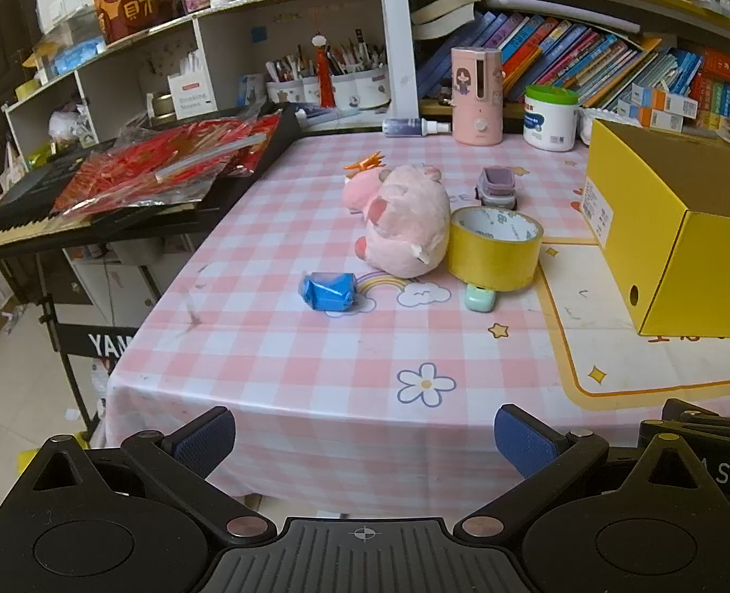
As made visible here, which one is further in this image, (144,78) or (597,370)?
(144,78)

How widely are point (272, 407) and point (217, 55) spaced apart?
0.829 m

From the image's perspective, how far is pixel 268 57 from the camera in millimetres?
898

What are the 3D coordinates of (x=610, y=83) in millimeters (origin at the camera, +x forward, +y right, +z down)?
(622, 494, -438)

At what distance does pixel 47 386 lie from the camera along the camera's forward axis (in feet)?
4.375

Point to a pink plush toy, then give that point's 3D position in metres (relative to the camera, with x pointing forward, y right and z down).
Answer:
(402, 218), at (0.308, 0.029, -0.061)

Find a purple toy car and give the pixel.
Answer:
(497, 188)

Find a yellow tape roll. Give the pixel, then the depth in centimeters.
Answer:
(494,247), 30.2 centimeters

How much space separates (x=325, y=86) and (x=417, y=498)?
67.4cm

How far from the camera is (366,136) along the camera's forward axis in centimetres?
69.6

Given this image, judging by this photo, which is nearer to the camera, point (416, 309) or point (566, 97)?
point (416, 309)

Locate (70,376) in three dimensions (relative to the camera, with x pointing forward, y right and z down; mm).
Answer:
(1063, -982, 257)

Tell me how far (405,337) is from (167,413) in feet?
0.682

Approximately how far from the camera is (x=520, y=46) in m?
0.629

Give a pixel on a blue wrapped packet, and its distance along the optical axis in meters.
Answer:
[328,291], 0.328 meters

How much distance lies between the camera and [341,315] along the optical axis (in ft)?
1.100

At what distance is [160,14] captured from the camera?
671 mm

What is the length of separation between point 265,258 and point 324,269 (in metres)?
0.072

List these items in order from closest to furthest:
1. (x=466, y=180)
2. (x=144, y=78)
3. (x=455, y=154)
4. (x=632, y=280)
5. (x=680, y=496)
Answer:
(x=680, y=496)
(x=632, y=280)
(x=466, y=180)
(x=455, y=154)
(x=144, y=78)

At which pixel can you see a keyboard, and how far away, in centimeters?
[31, 191], 73.9 centimeters

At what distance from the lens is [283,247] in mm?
430

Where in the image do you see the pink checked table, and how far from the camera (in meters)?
[310,349], 0.309 meters

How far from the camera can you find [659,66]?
56.9 cm
